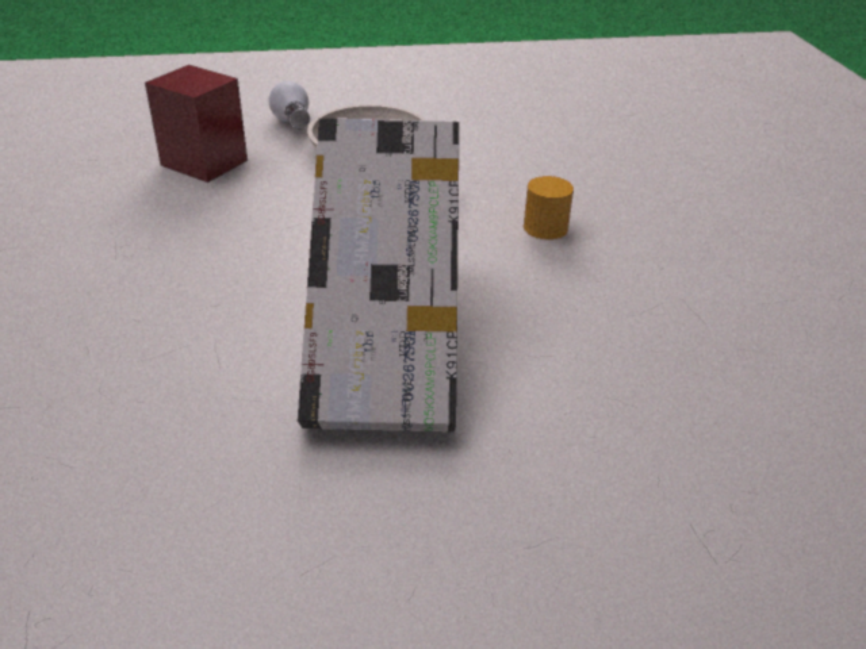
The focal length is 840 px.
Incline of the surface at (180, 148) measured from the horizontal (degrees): 90
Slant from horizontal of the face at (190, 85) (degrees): 0
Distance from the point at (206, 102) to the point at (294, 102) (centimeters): 10
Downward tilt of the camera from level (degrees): 37
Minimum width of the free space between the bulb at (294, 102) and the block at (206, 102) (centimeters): 5
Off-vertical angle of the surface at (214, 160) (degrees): 0
